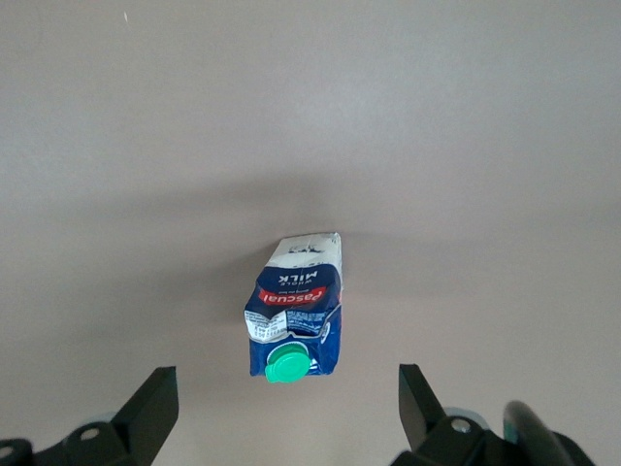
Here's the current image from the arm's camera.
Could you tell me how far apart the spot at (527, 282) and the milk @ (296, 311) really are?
36.0 cm
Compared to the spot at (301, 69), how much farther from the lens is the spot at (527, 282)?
6.6 cm
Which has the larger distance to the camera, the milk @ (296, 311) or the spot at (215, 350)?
the spot at (215, 350)
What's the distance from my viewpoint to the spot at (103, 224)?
46.0 cm
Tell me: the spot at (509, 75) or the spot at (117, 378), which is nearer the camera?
the spot at (509, 75)
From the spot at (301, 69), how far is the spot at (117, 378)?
46.9 cm
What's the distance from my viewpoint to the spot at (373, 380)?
51.9 cm
